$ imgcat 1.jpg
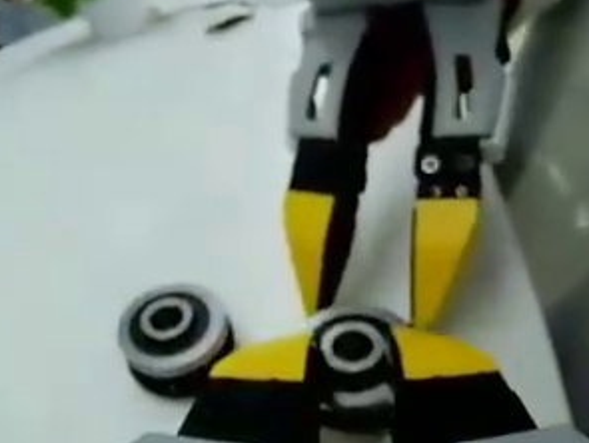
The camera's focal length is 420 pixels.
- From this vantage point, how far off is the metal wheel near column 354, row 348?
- approx. 0.137 m
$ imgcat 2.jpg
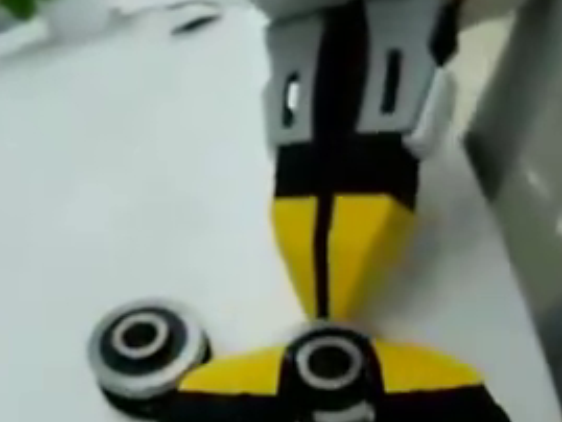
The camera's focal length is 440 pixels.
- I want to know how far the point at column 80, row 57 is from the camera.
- approx. 0.596 m
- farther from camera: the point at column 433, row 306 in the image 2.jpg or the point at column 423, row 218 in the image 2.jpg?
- the point at column 423, row 218 in the image 2.jpg
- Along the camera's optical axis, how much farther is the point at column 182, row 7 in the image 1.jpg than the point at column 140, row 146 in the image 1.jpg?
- approx. 0.660 m
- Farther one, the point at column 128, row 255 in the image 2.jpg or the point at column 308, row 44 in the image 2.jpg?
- the point at column 128, row 255 in the image 2.jpg
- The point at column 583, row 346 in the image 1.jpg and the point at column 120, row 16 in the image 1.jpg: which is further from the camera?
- the point at column 120, row 16 in the image 1.jpg
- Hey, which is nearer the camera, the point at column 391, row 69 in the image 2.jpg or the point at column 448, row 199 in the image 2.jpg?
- the point at column 391, row 69 in the image 2.jpg
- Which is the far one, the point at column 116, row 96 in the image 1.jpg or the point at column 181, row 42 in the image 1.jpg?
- the point at column 181, row 42 in the image 1.jpg
